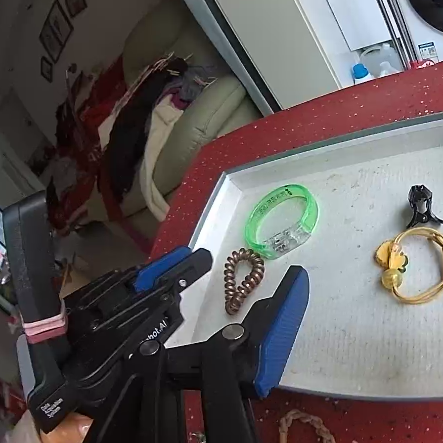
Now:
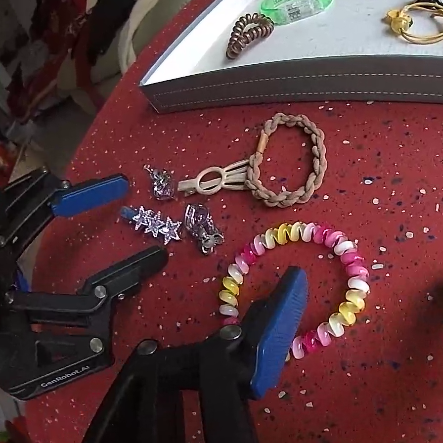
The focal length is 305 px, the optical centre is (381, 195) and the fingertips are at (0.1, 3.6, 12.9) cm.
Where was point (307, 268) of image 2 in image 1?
out of view
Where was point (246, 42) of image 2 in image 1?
[242, 297]
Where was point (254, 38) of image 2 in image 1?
[249, 291]
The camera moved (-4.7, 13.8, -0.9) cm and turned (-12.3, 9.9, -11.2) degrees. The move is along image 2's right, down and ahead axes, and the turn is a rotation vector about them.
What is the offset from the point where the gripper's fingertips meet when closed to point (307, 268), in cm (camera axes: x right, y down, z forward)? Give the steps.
Same point in image 1: out of view, so can't triangulate
Estimated depth ≈ 13.3 cm
Right of the camera = (x - centre x) * depth / focal length = (307 - 381) * 13.3 / 305 = -3.2 cm
Down from the camera = (y - centre y) * depth / focal length = (268 - 195) * 13.3 / 305 = 3.2 cm
From the fingertips = (right, down, depth) - fingertips = (-3.2, 3.2, 13.3) - (0.1, 3.6, 12.9) = (-3.3, -0.4, 0.4) cm
Between the fingers? maybe
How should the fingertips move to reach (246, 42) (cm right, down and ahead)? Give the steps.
Same point in image 1: (242, 297)
Lens distortion: too large to triangulate
Estimated depth ≈ 21.0 cm
Right of the camera ≈ -11.1 cm
Down from the camera ≈ -12.6 cm
From the fingertips = (right, down, depth) - fingertips = (-11.1, -12.6, 21.0) - (0.1, 3.6, 12.9) = (-11.2, -16.2, 8.1) cm
Between the fingers? no
